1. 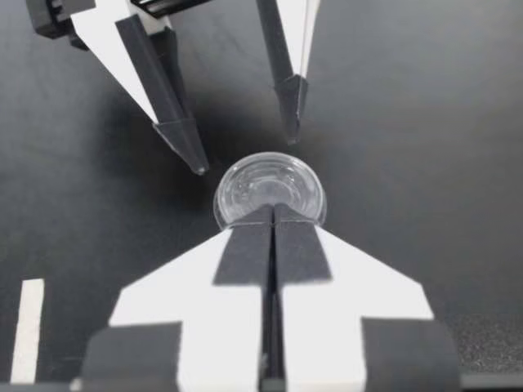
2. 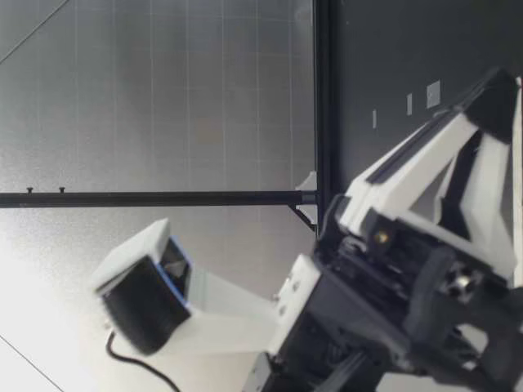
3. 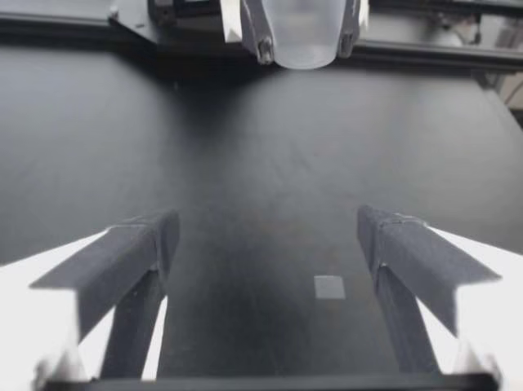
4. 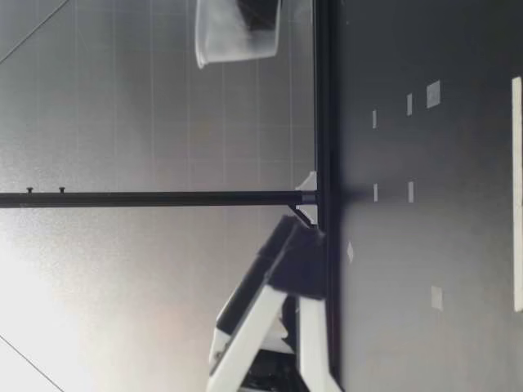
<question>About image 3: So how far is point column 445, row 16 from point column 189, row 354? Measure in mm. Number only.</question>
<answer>580</answer>
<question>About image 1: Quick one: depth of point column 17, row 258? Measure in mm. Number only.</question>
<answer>219</answer>
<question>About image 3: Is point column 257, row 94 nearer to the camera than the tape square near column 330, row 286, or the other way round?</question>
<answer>tape square near column 330, row 286</answer>
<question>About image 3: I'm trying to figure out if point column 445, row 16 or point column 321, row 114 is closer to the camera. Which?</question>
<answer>point column 321, row 114</answer>
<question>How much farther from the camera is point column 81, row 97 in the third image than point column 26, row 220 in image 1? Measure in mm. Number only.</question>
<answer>241</answer>
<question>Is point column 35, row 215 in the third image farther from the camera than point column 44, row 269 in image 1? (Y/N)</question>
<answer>Y</answer>
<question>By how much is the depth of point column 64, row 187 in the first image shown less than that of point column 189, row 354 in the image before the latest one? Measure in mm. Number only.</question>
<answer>50</answer>
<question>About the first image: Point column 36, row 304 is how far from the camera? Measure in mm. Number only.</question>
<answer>209</answer>
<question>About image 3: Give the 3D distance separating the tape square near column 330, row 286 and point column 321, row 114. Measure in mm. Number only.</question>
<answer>200</answer>
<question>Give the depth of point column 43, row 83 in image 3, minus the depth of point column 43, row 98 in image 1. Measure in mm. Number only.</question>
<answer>217</answer>
